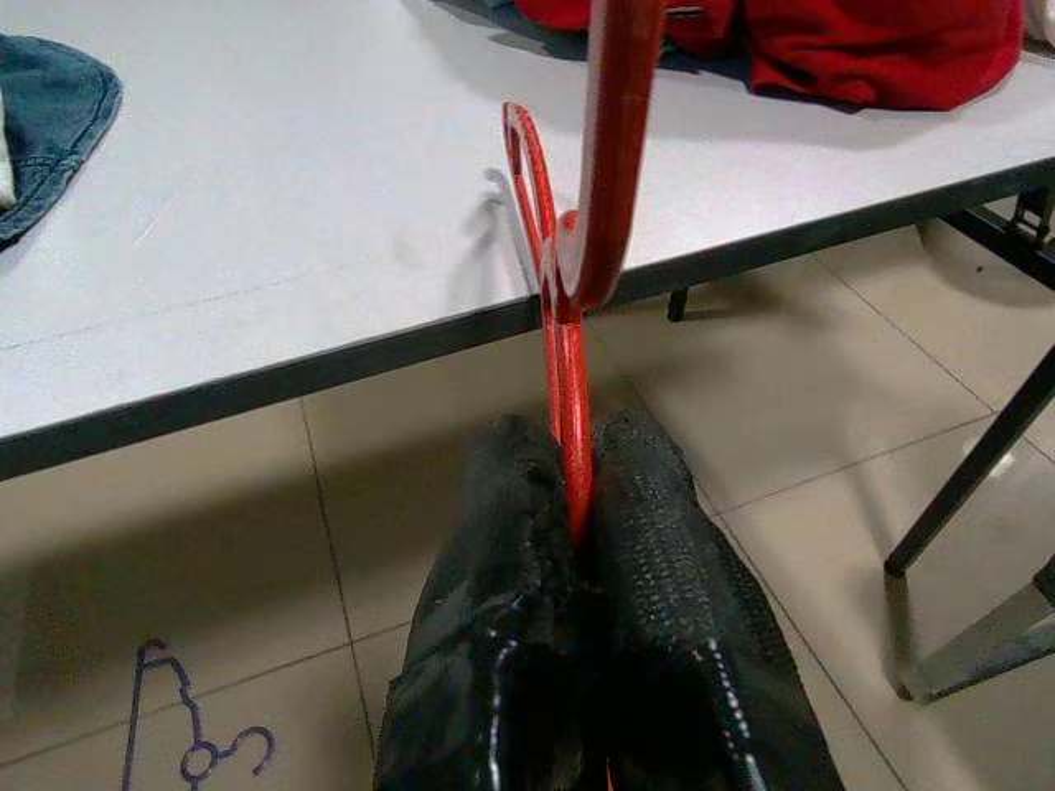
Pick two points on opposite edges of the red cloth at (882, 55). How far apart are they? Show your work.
Physical span ≈ 13.1 cm
Endpoints: (752, 55), (1017, 55)
Span in pixels = 1017 - 752 = 265 px
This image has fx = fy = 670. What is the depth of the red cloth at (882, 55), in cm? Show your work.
Depth = focal length · physical span / span in pixels = 670 · 13.1 / 265 = 33.1 cm
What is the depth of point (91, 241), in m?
0.242
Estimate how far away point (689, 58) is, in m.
0.356
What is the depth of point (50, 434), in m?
0.182
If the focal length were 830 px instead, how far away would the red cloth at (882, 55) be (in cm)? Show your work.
Depth = focal length · physical span / span in pixels = 830 · 13.1 / 265 = 41.0 cm
